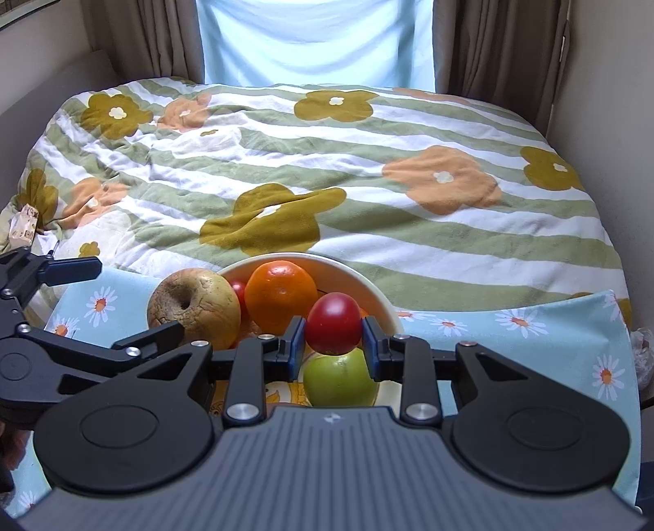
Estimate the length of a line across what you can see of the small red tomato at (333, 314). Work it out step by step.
True size ≈ 2.9 cm
Endpoints: (333, 292), (333, 354)
Size in pixels = 354 - 292 = 62 px
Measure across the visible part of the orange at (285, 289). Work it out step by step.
True size ≈ 5.8 cm
Endpoints: (249, 315), (308, 274)
Size in pixels = √((308 - 249)² + (315 - 274)²) = 72 px
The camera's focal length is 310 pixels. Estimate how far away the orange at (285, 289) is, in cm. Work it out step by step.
Distance from the camera = focal length · true size / size in pixels = 310 · 5.8 / 72 = 25.0 cm
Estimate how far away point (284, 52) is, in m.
1.196
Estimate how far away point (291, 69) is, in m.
1.255
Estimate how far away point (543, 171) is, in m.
0.691
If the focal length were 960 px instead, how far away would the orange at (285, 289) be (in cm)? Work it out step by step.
Distance from the camera = focal length · true size / size in pixels = 960 · 5.8 / 72 = 77.3 cm
